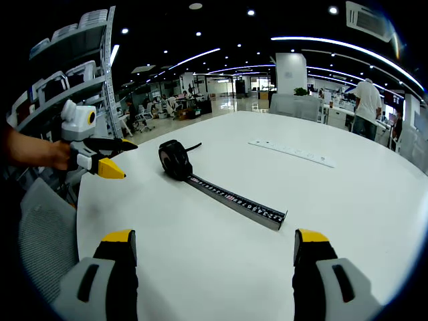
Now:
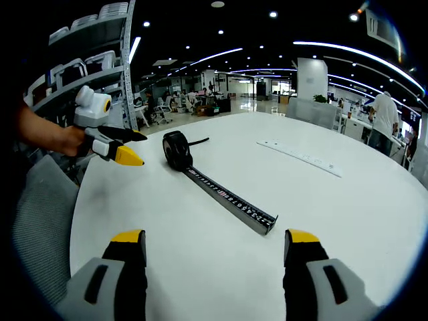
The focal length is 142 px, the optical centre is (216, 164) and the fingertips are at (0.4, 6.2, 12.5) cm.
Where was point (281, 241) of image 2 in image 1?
[292, 239]
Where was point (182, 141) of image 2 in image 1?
[180, 150]
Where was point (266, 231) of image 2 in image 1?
[279, 226]
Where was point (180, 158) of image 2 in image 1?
[179, 167]
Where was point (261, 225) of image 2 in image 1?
[274, 222]
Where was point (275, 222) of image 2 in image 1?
[285, 217]
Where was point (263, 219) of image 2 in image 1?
[274, 216]
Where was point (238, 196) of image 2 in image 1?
[246, 199]
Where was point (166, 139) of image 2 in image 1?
[163, 149]
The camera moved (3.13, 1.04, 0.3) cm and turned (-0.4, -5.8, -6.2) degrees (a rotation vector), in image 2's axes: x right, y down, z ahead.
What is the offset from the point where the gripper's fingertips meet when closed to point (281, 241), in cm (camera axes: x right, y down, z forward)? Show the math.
In image 1: (292, 239)
Lens distortion: too large to triangulate
Depth: about 15.6 cm
Right of the camera: about 8.8 cm
Down from the camera: about 10.3 cm
From the fingertips = (right, down, depth) - fingertips = (8.8, 10.3, 15.6) - (0.4, 6.2, 12.5) = (8.4, 4.1, 3.1) cm
Between the fingers? no
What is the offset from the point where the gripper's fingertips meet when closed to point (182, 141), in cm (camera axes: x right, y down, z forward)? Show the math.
In image 1: (180, 150)
Lens distortion: small
Without the rotation = (180, 150) rotated by (0.4, 5.8, 6.2) degrees = (197, 146)
Disparity in x = 197 - 182 = 15 px
Pixels from centre = 197 - 216 = -19 px
Depth = (focal length * move right - pixels from centre * move ahead) / disparity = (142 * 3.13 - (-19) * 0.3) / 15 = (444.46 - (-5.7)) / 15 = 450.16 / 15 = 30.0 cm
Right of the camera: about -7.5 cm
Down from the camera: about -5.1 cm
From the fingertips = (right, down, depth) - fingertips = (-7.5, -5.1, 30.0) - (0.4, 6.2, 12.5) = (-7.9, -11.3, 17.5) cm
Between the fingers? no
